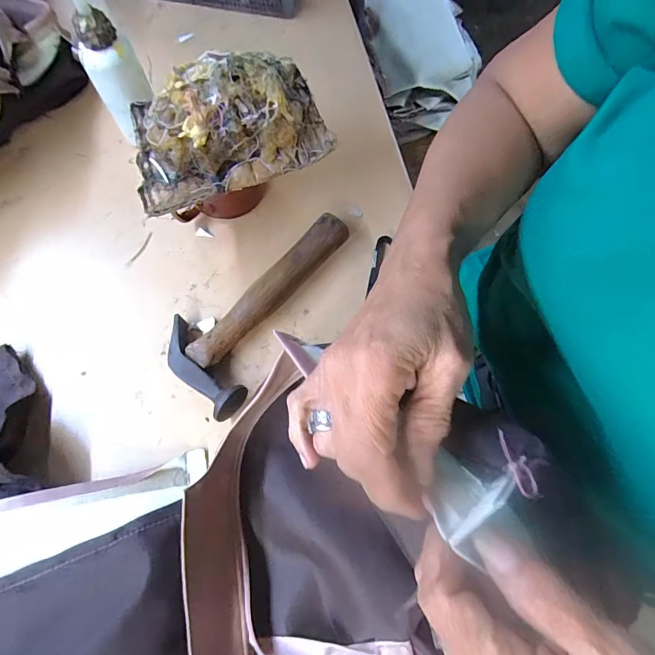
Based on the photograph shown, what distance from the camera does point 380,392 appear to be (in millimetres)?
148

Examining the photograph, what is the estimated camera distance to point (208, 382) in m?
0.313

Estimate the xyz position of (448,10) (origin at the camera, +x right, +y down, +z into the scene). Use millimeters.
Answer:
(315, -828, 1034)

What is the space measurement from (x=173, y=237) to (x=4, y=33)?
24.8 centimetres

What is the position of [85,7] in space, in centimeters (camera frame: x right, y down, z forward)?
(-19.1, -25.2, 30.6)

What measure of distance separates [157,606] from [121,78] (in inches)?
16.46

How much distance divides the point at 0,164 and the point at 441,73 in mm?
1056

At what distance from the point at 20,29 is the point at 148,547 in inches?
19.76

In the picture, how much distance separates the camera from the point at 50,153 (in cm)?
40.9

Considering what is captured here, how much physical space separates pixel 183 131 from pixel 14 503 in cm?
28.8

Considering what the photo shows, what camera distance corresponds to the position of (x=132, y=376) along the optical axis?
33.3 cm

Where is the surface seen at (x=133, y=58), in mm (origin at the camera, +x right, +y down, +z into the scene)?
(-176, -242, 351)

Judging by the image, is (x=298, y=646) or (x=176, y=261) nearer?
(x=298, y=646)

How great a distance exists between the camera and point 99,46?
1.060 feet

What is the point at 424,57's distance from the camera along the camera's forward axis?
103.1 centimetres

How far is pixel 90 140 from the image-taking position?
41.2 cm

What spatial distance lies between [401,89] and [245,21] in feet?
1.542

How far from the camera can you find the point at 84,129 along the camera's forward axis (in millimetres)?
409

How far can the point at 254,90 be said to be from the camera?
0.962ft

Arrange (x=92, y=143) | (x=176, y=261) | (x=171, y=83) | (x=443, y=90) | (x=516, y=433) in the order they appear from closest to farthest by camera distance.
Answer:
(x=516, y=433), (x=171, y=83), (x=176, y=261), (x=92, y=143), (x=443, y=90)

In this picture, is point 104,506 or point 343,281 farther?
point 343,281

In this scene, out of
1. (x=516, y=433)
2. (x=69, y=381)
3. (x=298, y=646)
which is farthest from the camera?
(x=69, y=381)
